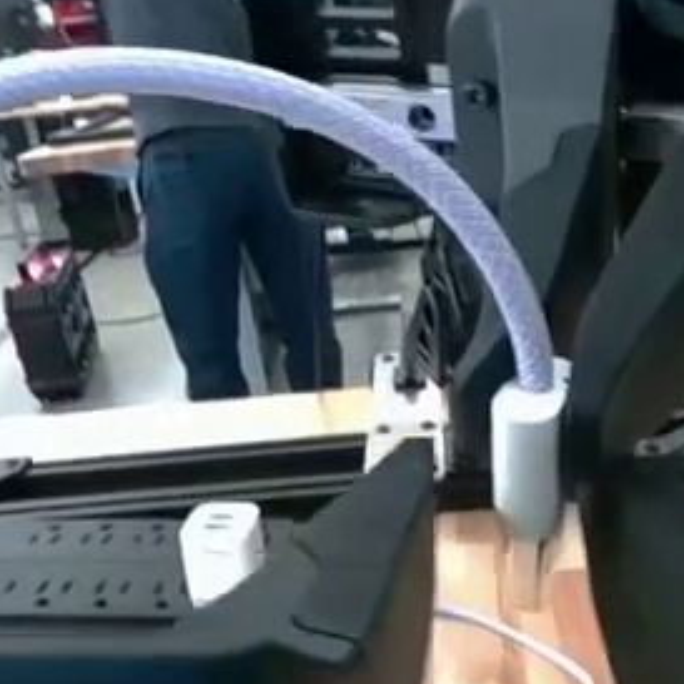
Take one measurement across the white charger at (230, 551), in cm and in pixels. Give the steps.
Actual span ~ 3.7 cm
Opposite edges: (184, 557), (264, 547)
Apparent span = sqrt((264 - 184)**2 + (557 - 547)**2) = 81 px
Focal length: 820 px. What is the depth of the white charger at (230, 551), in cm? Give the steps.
Depth = focal length * actual span / apparent span = 820 * 3.7 / 81 = 37.5 cm
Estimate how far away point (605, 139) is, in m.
0.12
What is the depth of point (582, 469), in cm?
9.7
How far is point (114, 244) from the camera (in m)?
3.71
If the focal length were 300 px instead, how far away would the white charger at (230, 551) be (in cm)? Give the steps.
Depth = focal length * actual span / apparent span = 300 * 3.7 / 81 = 13.7 cm
